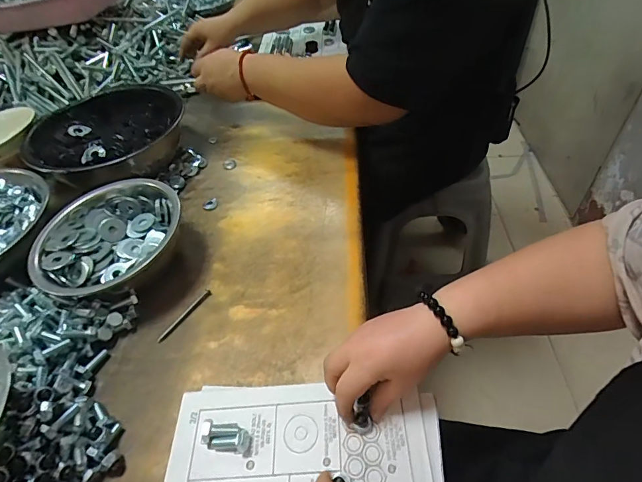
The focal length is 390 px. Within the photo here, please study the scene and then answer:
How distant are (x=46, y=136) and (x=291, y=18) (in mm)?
606

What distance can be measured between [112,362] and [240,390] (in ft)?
0.51

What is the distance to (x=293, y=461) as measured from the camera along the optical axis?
1.127 ft

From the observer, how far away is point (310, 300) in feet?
1.52

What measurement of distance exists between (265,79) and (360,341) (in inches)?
17.64

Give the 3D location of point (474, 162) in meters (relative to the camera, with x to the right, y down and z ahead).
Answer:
(0.343, -0.175, 0.863)

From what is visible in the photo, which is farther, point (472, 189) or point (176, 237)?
point (472, 189)

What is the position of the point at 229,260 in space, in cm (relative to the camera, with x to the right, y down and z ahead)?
(-11.8, 2.5, 51.7)

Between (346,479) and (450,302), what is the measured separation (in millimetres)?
168

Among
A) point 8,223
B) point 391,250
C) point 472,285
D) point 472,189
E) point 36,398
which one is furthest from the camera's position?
point 391,250

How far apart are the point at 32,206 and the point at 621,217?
0.70 meters

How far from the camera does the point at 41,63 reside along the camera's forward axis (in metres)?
0.80

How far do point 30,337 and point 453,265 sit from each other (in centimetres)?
122.0

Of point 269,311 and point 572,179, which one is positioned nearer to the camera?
point 269,311

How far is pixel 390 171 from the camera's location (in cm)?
85.7

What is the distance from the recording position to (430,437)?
1.119 feet

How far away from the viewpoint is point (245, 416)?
372mm

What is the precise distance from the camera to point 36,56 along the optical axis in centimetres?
80.4

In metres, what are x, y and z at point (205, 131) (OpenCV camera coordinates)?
(-0.216, -0.204, 0.735)

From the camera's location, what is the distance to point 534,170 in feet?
5.50

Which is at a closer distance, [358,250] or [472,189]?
[358,250]

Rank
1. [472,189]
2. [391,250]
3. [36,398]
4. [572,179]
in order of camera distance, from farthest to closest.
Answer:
[572,179] > [391,250] > [472,189] > [36,398]

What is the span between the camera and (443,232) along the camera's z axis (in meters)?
1.45
